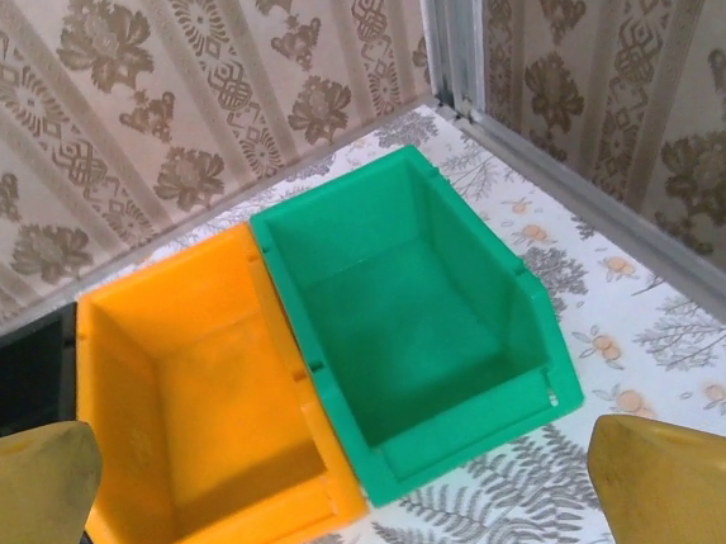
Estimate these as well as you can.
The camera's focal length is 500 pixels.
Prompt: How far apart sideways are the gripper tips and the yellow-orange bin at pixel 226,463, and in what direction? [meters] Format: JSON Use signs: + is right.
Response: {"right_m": -0.069}

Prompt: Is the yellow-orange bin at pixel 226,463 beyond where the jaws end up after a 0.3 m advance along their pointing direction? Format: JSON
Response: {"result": false}

